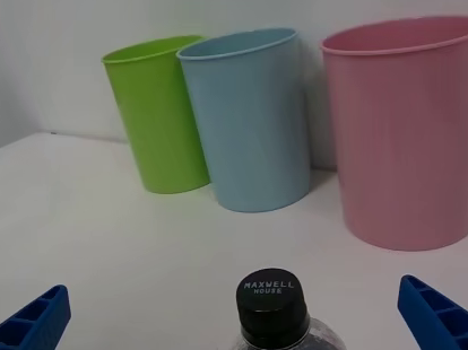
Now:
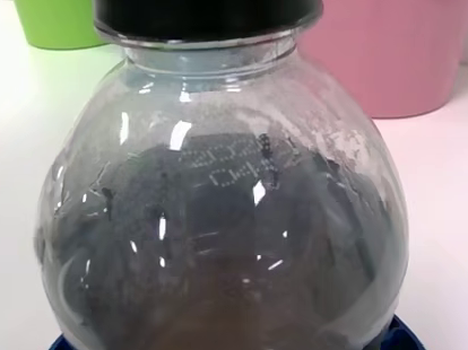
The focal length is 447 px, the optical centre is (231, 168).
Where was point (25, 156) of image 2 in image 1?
[160, 292]
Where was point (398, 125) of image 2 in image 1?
[428, 255]
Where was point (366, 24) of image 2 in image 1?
[392, 187]
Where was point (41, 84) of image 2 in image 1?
[160, 227]
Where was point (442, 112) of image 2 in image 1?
[465, 240]
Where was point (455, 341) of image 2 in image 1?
out of view
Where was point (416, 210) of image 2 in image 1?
hidden
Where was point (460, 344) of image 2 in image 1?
out of view
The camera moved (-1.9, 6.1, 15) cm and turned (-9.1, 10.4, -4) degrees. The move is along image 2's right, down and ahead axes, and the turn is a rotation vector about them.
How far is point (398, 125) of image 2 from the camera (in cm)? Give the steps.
In image 1: (428, 255)
Lens distortion: small
Corrected for the turn = (428, 255) rotated by (9.1, -10.4, 4) degrees = (331, 190)
Parallax in x = 331 - 398 = -67 px
Pixels from centre = 331 - 231 = 100 px
Depth = (focal length * move right - pixels from centre * move ahead) / parallax = (447 * (-1.9) - 100 * 15) / (-67) = (-849.3 - 1500) / (-67) = -2349.3 / (-67) = 35.1 cm
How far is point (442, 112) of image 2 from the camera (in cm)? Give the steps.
In image 1: (465, 240)
Lens distortion: small
Corrected for the turn = (465, 240) rotated by (9.1, -10.4, 4) degrees = (364, 178)
Parallax in x = 364 - 442 = -78 px
Pixels from centre = 364 - 231 = 133 px
Depth = (focal length * move right - pixels from centre * move ahead) / parallax = (447 * (-1.9) - 133 * 15) / (-78) = (-849.3 - 1995) / (-78) = -2844.3 / (-78) = 36.5 cm
